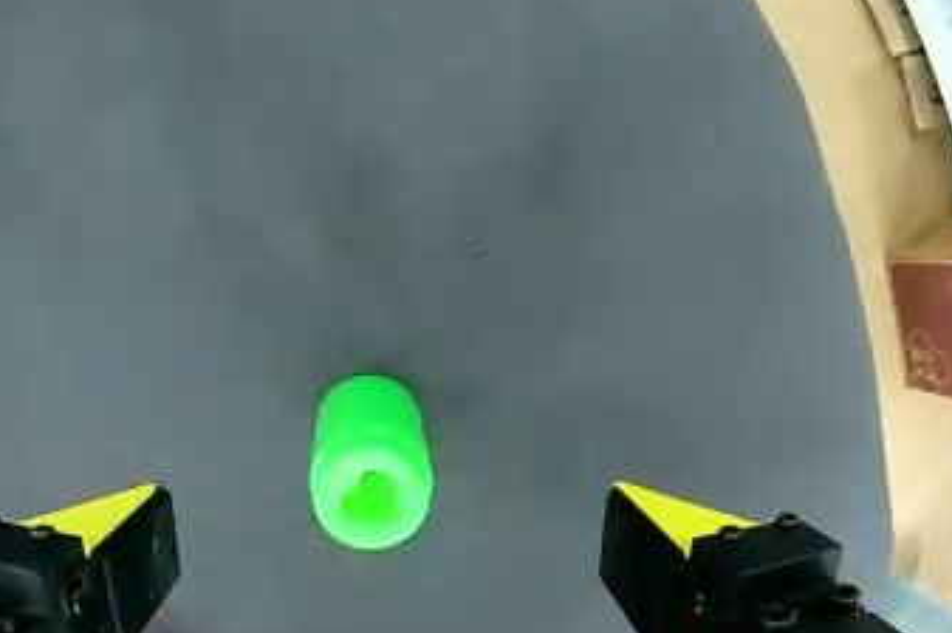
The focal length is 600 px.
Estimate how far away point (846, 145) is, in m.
0.96
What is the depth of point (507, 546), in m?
0.16
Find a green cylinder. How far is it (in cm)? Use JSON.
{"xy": [365, 459], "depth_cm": 10.9}
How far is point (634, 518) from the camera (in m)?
0.09
